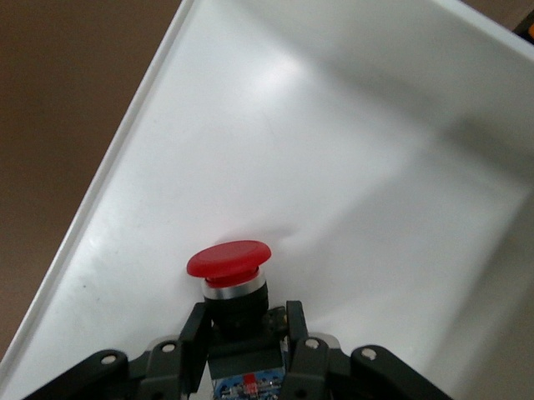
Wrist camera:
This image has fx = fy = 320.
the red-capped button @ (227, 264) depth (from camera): 141 mm
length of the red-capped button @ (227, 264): 38 mm
